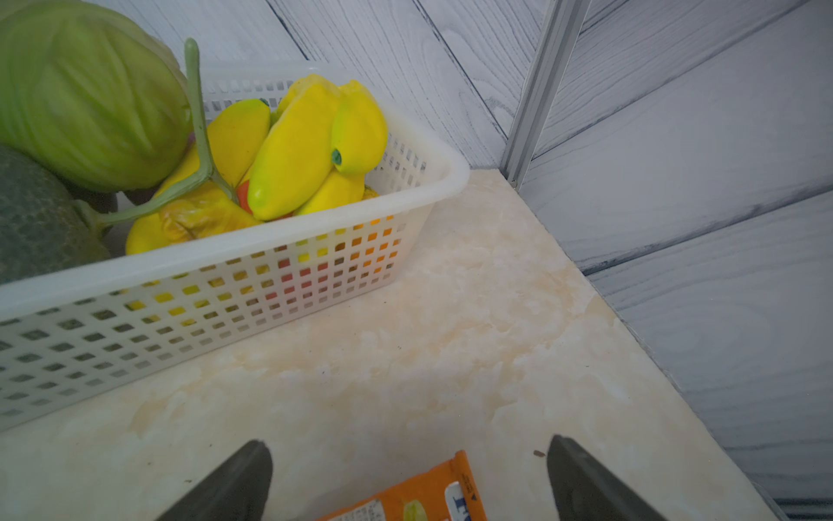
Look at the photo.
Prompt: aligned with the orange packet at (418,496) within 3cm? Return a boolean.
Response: False

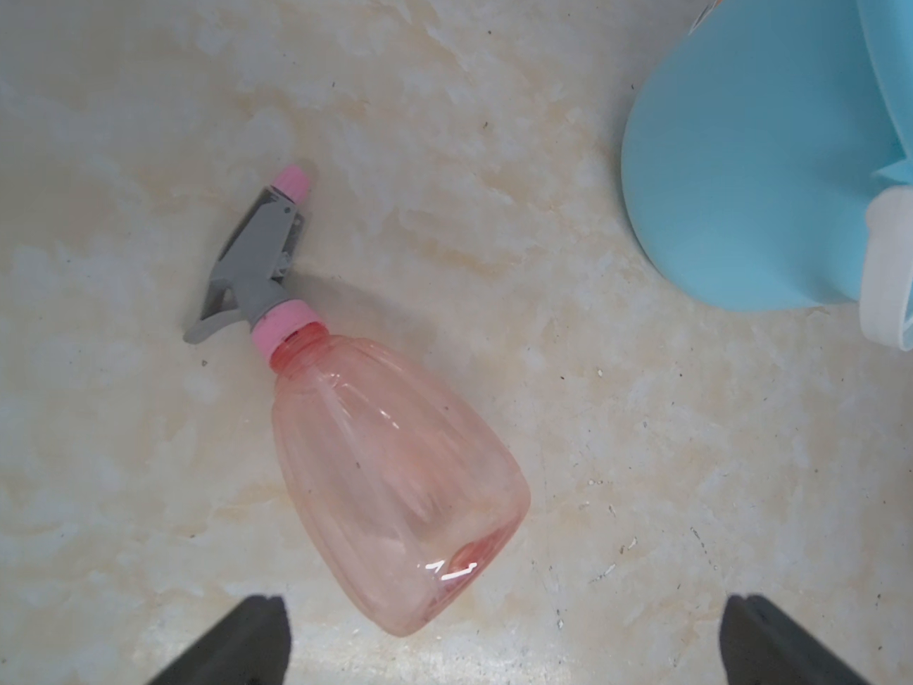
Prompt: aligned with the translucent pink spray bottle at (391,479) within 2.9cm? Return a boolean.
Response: False

